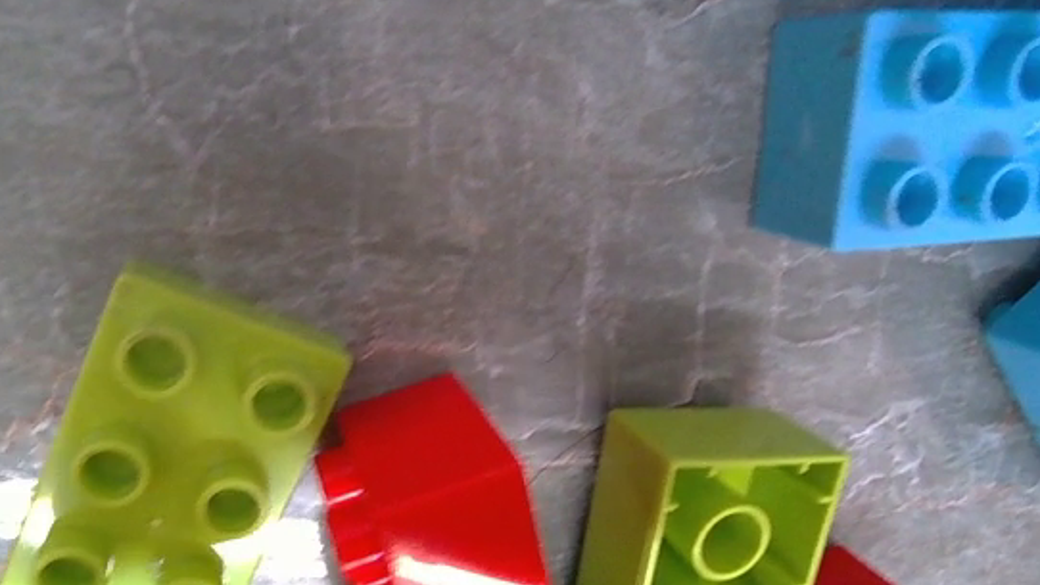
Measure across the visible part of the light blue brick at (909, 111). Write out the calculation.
Actual size ≈ 3.2 cm
Endpoints: (909, 12), (909, 246)
Size in the image = 246 - 12 = 234 px
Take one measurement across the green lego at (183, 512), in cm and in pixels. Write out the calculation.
Actual size ≈ 3.1 cm
Endpoints: (48, 460), (264, 544)
Size in the image = sqrt((264 - 48)^2 + (544 - 460)^2) = 232 px
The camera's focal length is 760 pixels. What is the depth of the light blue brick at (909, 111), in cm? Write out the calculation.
Distance from the camera = focal length * actual size / size in the image = 760 * 3.2 / 234 = 10.4 cm
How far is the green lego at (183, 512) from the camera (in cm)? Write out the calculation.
Distance from the camera = focal length * actual size / size in the image = 760 * 3.1 / 232 = 10.2 cm
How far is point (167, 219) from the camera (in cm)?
10.0
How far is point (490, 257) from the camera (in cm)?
11.3
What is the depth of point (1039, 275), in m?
0.143
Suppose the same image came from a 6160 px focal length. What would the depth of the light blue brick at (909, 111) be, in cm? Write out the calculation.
Distance from the camera = focal length * actual size / size in the image = 6160 * 3.2 / 234 = 84.2 cm
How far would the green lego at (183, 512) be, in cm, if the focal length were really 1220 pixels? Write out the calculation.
Distance from the camera = focal length * actual size / size in the image = 1220 * 3.1 / 232 = 16.3 cm
